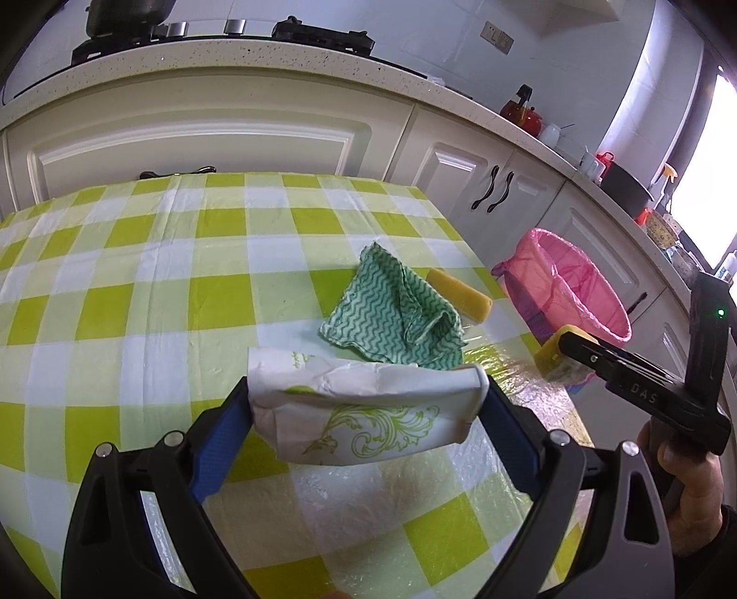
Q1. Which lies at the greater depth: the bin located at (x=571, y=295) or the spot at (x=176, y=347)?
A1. The bin located at (x=571, y=295).

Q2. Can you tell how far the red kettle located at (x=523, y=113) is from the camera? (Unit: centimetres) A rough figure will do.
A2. 74cm.

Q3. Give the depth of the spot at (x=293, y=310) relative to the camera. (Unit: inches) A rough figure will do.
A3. 9in.

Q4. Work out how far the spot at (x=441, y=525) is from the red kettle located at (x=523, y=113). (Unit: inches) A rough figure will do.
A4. 45in.

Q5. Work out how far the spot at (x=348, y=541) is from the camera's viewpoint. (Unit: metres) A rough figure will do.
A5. 0.13m.

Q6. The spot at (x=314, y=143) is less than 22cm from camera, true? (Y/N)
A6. N.

